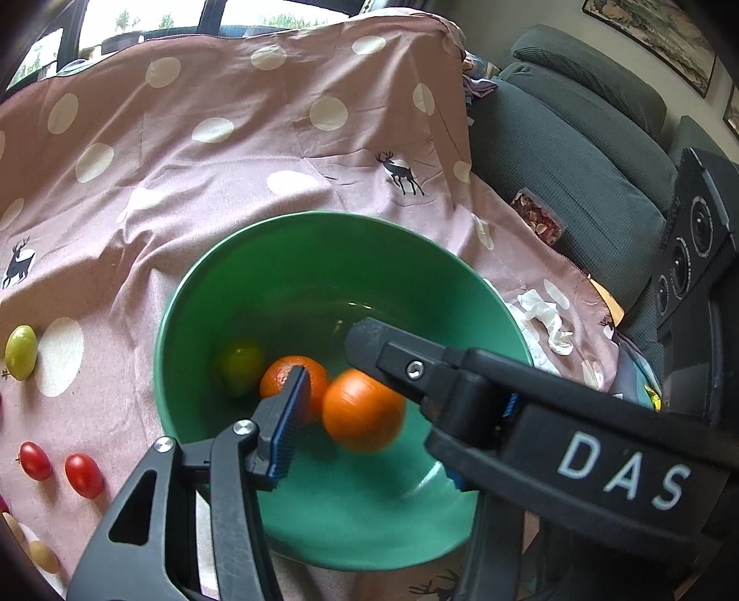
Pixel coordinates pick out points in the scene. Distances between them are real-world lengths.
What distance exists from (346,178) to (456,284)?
27.0 centimetres

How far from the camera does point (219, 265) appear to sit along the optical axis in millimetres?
138

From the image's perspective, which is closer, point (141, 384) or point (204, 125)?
point (141, 384)

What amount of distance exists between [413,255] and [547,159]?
1.777ft

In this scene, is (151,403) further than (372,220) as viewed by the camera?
No

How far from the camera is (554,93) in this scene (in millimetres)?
509

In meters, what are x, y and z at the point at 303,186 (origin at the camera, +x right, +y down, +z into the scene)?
(-0.083, -0.145, 0.325)

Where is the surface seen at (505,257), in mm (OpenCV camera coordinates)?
(224, -75, 430)

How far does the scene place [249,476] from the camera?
0.061m

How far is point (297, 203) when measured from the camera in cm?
28.7

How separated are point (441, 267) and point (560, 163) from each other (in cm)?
54.5

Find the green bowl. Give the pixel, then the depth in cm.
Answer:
(287, 278), 18.9 cm

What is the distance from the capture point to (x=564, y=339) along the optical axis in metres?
0.300

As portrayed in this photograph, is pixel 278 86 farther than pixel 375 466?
Yes

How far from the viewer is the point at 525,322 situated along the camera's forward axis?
0.314 meters

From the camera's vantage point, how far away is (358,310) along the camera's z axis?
0.716 feet

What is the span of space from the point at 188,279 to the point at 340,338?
11.6 centimetres

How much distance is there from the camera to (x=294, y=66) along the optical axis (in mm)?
361
